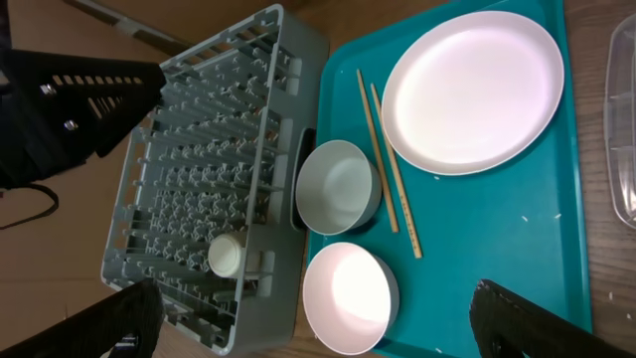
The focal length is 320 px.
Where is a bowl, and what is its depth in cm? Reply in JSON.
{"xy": [339, 187], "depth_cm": 45.4}
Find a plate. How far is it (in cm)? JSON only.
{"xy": [473, 89], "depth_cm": 35.9}
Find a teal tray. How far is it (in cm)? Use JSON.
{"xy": [482, 244], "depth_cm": 32.6}
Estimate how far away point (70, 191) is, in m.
0.786
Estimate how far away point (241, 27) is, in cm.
52.8
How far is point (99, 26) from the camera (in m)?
0.842
